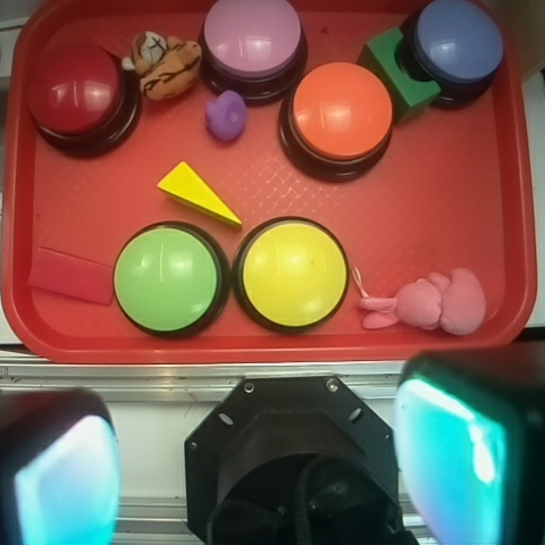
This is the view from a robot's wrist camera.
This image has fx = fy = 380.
Can you estimate how wide the orange button at (341, 105) actually is? -> Approximately 2.7 inches.
